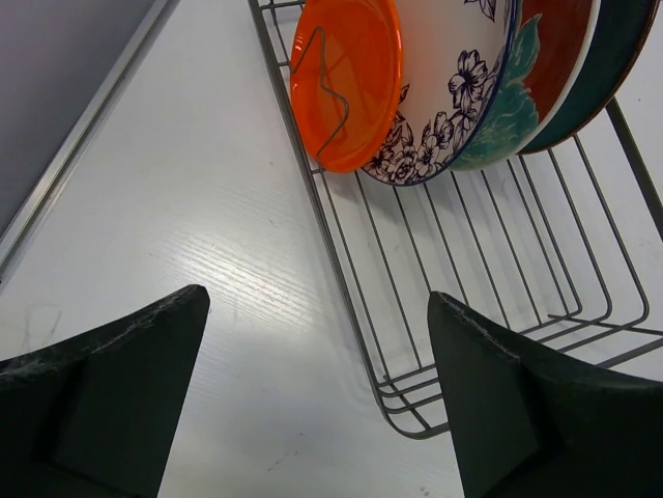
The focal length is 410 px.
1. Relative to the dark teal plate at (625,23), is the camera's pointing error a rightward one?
No
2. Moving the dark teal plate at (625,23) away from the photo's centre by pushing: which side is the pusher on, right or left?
Left
